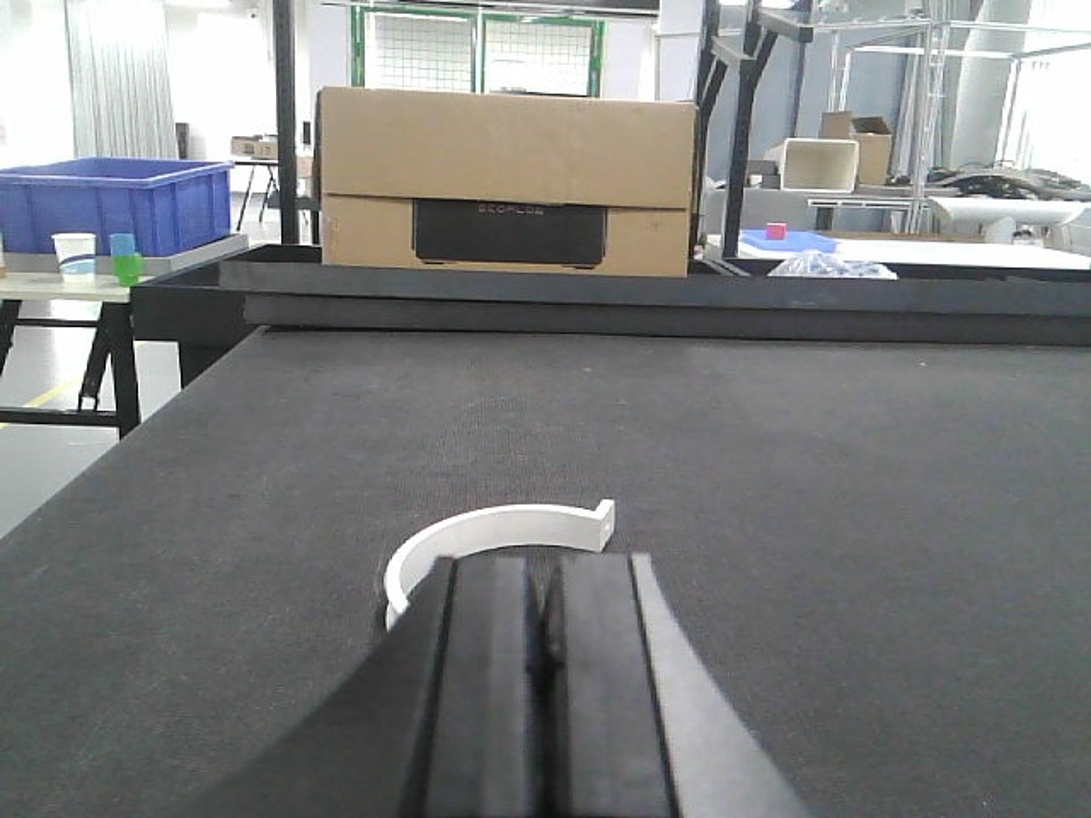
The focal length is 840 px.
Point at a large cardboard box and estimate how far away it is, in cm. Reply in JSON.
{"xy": [507, 179], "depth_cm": 105.6}
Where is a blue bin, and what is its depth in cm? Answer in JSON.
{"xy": [111, 205], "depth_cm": 150.6}
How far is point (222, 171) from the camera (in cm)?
189.0
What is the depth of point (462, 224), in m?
1.068
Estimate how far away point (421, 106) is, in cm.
102.8
